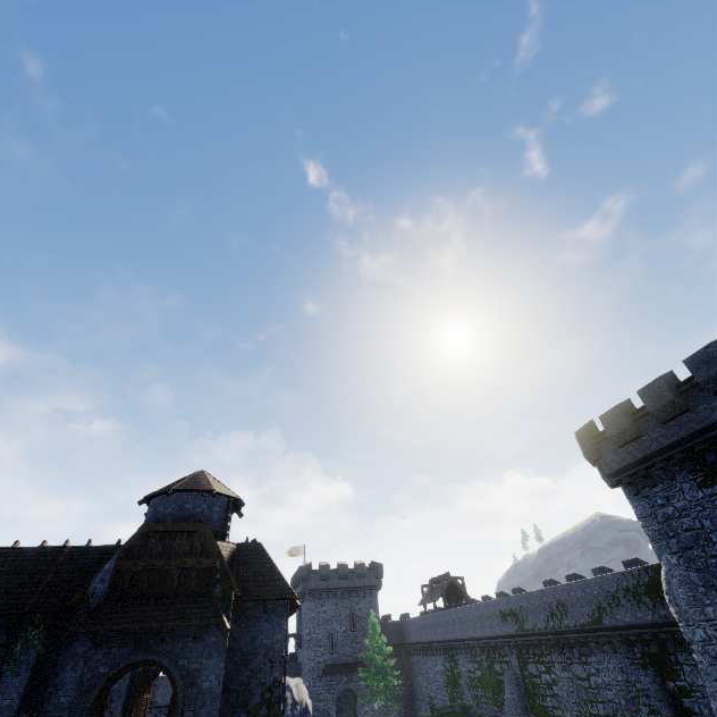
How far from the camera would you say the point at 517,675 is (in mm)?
29328

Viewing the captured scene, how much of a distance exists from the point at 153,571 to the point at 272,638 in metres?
7.16

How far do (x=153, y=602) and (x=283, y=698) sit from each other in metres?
8.29

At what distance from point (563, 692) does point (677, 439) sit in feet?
69.7

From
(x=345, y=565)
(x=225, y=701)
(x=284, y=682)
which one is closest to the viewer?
(x=225, y=701)

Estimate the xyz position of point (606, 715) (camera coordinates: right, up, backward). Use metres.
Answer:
(15.06, -21.73, -22.11)

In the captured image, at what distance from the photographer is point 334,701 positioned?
41.9 meters

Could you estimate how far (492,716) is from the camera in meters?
31.6

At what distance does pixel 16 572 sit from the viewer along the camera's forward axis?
18446mm

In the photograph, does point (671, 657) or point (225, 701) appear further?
point (671, 657)

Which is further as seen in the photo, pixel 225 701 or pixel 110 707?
pixel 110 707

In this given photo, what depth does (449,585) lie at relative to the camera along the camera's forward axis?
44.6 meters

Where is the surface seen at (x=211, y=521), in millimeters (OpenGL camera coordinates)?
(-8979, -9960, -22091)

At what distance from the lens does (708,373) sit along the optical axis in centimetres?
1532

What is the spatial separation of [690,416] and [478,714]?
115 ft

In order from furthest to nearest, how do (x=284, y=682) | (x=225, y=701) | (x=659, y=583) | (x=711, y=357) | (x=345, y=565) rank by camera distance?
(x=345, y=565)
(x=659, y=583)
(x=284, y=682)
(x=225, y=701)
(x=711, y=357)

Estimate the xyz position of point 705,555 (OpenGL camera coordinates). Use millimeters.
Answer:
(14851, -8464, -15618)

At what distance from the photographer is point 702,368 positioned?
15543 millimetres

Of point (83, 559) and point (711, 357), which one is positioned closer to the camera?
point (711, 357)

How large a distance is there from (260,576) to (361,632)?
35259mm

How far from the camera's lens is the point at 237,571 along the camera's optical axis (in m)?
20.7

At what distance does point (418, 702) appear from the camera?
44.5 metres

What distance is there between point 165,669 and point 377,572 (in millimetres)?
40914
